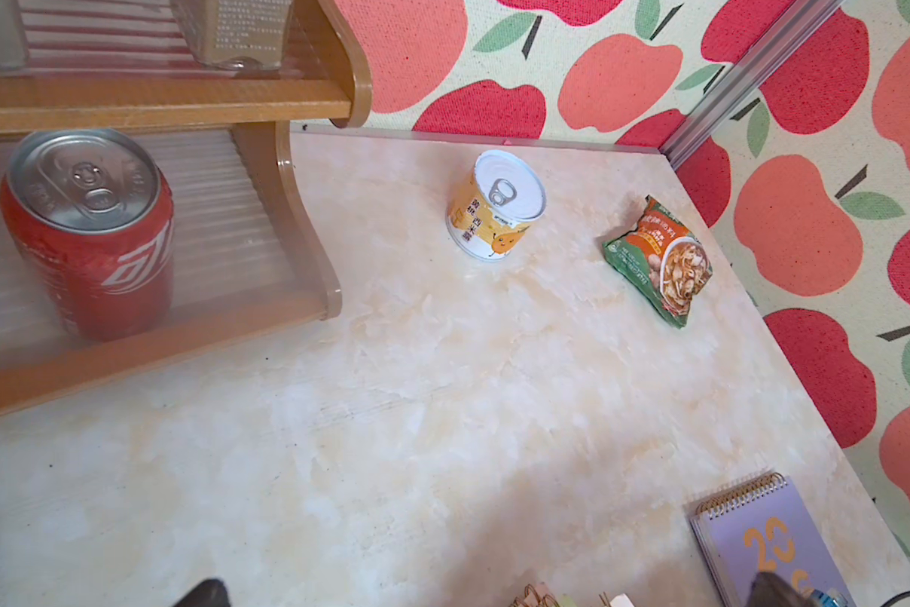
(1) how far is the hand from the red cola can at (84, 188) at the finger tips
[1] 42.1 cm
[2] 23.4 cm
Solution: 2
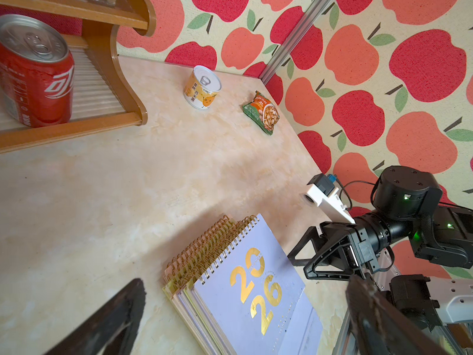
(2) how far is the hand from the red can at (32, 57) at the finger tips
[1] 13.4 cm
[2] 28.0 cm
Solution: 2
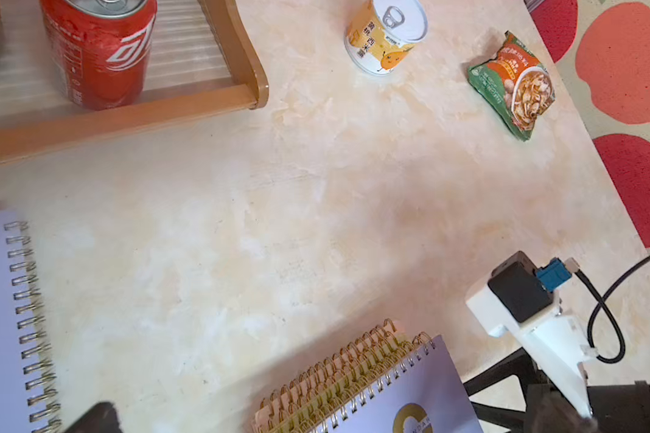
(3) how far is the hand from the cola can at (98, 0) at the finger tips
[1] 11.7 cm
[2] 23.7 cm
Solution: 2
